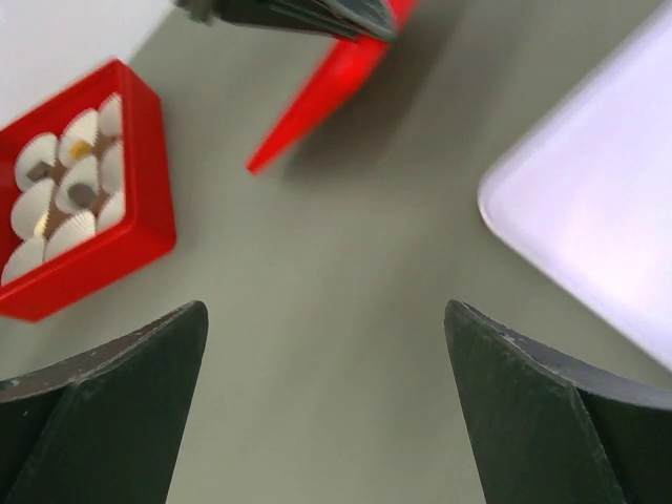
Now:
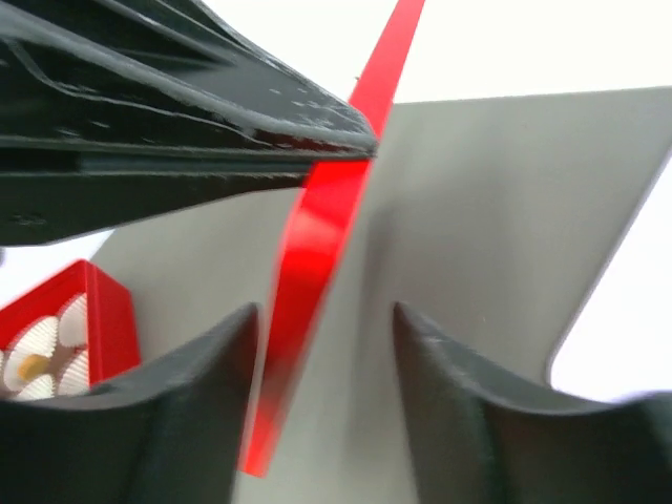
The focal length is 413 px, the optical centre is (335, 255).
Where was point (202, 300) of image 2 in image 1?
[219, 110]
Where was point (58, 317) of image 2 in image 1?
[98, 111]
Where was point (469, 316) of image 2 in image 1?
[438, 142]
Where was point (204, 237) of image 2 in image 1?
[227, 53]
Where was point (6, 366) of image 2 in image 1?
[60, 148]
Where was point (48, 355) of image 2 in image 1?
[92, 142]
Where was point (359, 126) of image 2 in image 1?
moved
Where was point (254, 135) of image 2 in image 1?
moved
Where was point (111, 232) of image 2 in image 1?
[145, 42]
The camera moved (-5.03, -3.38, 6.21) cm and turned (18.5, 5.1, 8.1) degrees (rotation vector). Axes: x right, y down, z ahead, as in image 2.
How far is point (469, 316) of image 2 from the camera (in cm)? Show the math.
In image 1: (438, 142)
Lens distortion: small
With the camera's turn undone = (438, 142) rotated by (-18.5, -5.1, -8.1) degrees = (390, 268)
Disparity in x = 390 - 469 = -79 px
Pixels from centre = 390 - 335 = 55 px
Depth = (focal length × move right - pixels from centre × move ahead) / disparity = (413 × (-5.03) - 55 × 6.21) / (-79) = (-2077.39 - 341.55) / (-79) = -2418.94 / (-79) = 30.6 cm
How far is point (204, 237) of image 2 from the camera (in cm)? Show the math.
In image 1: (227, 53)
Lens distortion: small
With the camera's turn undone = (227, 53) rotated by (-18.5, -5.1, -8.1) degrees = (181, 215)
Disparity in x = 181 - 204 = -23 px
Pixels from centre = 181 - 335 = -154 px
Depth = (focal length × move right - pixels from centre × move ahead) / disparity = (413 × (-5.03) - (-154) × 6.21) / (-23) = (-2077.39 - (-956.34)) / (-23) = -1121.05 / (-23) = 48.7 cm
